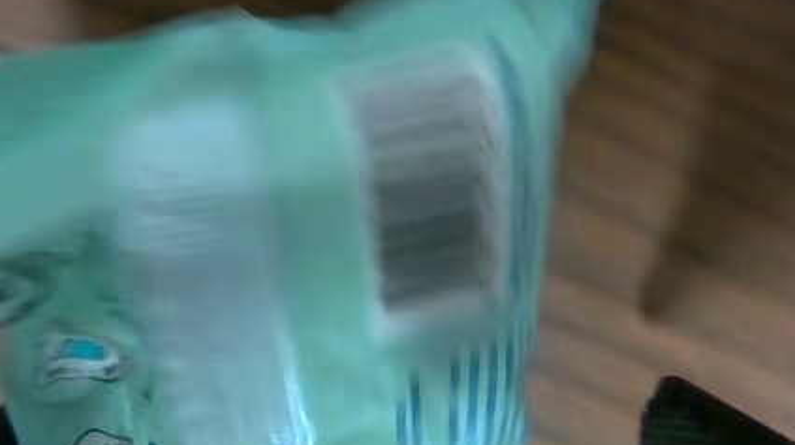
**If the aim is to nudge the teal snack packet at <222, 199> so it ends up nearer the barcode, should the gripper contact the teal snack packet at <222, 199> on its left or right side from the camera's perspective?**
left

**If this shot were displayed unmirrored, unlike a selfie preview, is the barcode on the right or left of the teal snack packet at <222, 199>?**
right

